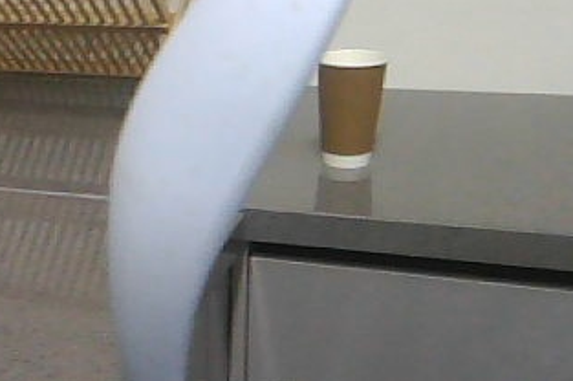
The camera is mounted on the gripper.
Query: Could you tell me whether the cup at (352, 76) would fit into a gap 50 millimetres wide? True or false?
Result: False.
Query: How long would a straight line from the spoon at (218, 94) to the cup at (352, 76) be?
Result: 1010 millimetres.
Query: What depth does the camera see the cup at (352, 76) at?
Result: 1076 millimetres.
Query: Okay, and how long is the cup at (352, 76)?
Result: 150 millimetres.
